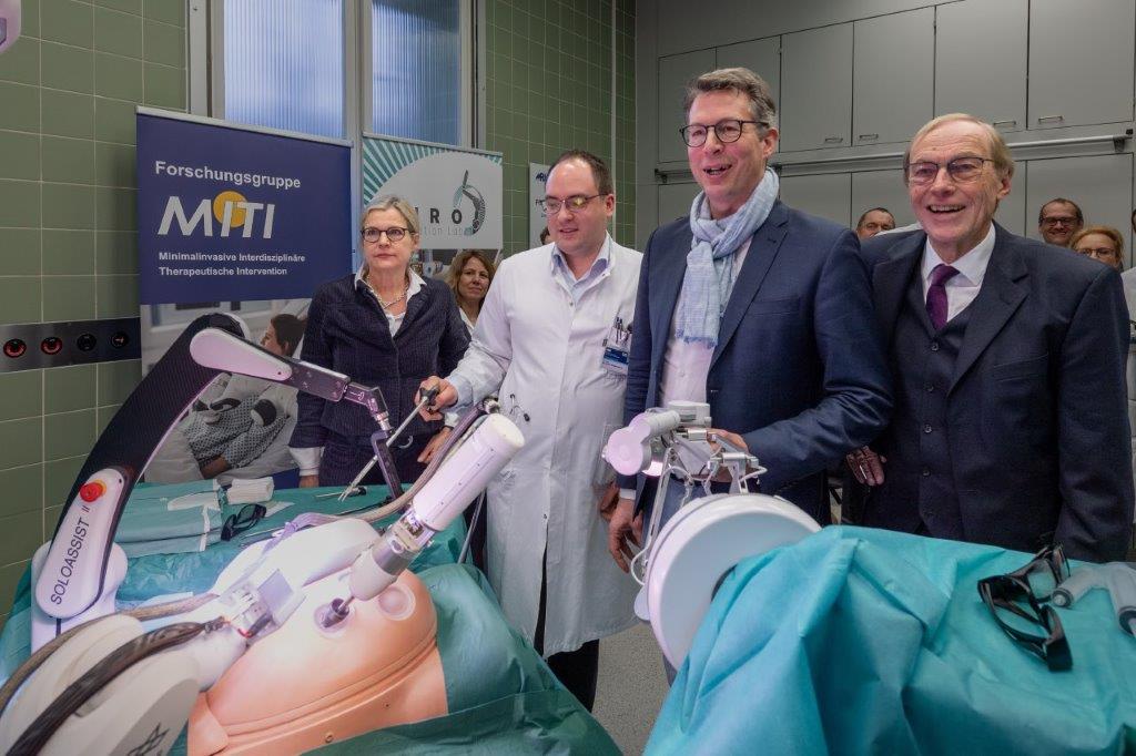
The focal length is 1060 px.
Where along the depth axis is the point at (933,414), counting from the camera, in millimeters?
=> 1977mm.
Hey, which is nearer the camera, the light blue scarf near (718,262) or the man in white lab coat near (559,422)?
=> The light blue scarf.
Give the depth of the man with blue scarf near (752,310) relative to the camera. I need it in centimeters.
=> 205cm.
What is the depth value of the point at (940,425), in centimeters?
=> 197cm.
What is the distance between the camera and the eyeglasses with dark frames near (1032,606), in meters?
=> 1.21m.
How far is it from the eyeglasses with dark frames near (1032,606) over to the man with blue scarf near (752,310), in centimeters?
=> 94cm.
